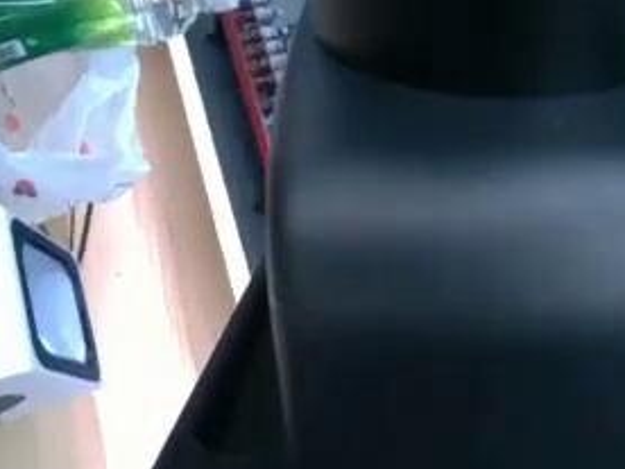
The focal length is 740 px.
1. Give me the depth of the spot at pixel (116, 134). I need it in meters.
0.633 meters, roughly.
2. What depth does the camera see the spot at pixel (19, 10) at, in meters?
0.559 meters.
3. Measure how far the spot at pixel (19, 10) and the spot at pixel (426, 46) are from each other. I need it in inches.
Around 22.3 inches.
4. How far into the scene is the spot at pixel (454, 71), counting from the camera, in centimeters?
Its depth is about 5.6 centimeters.
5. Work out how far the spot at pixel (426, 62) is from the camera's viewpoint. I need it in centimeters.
5.6 centimeters from the camera.
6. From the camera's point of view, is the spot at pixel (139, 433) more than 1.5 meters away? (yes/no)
no
